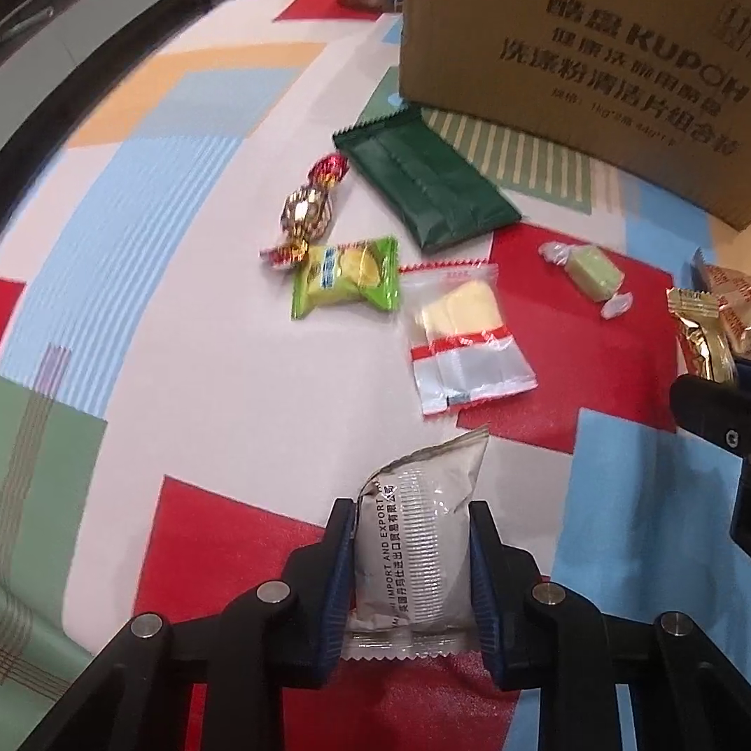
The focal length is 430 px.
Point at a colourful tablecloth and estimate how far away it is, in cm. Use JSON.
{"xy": [64, 362], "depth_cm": 15.8}
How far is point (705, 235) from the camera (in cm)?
19.7
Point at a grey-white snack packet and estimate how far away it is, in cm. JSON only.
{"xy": [418, 537], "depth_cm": 9.7}
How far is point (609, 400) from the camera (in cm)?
16.4
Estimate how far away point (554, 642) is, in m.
0.07
